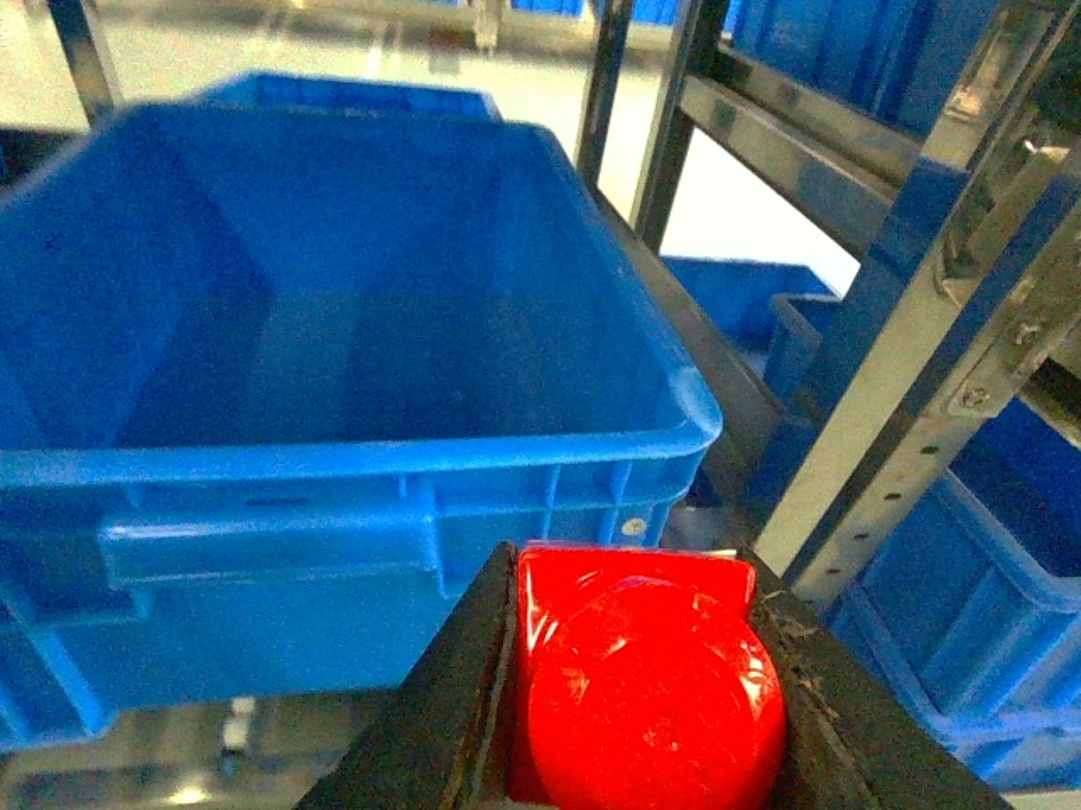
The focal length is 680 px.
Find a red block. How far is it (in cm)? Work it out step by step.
Location: (640, 684)
Edges: (517, 676), (779, 684)
Size in pixels = √((779 − 517)² + (684 − 676)²) = 262 px
Real size ≈ 2.8 cm
Depth = focal length × real size / size in pixels = 680 × 2.8 / 262 = 7.3 cm
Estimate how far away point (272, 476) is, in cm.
20.6
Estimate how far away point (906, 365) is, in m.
0.361
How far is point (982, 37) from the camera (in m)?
0.284
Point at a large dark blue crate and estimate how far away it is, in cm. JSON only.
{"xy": [340, 338], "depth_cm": 58.6}
